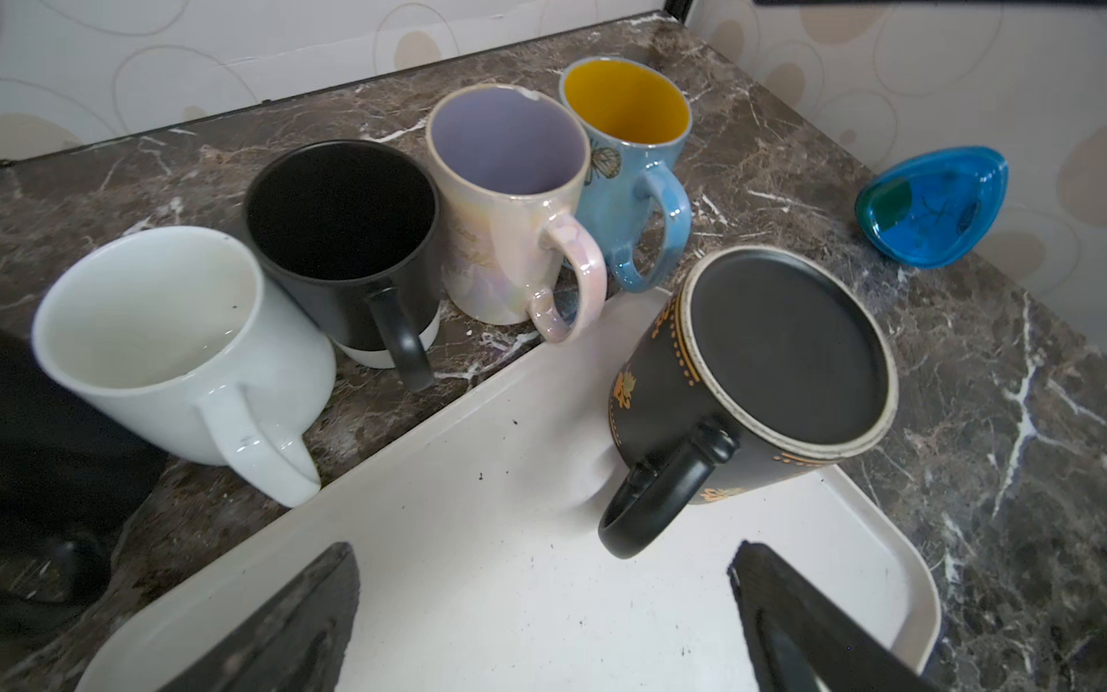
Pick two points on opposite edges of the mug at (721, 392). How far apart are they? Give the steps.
True span ≈ 9.0 cm
Opposite edges: (677, 292), (763, 485)
Span in the image = √((763 − 677)² + (485 − 292)²) = 211 px
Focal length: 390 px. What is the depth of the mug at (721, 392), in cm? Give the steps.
Depth = focal length × true span ÷ span in the image = 390 × 9.0 ÷ 211 = 16.6 cm
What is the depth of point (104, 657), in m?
0.167
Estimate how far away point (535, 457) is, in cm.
24.5
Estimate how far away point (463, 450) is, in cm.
23.9
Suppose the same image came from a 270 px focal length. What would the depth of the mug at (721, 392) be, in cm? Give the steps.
Depth = focal length × true span ÷ span in the image = 270 × 9.0 ÷ 211 = 11.5 cm
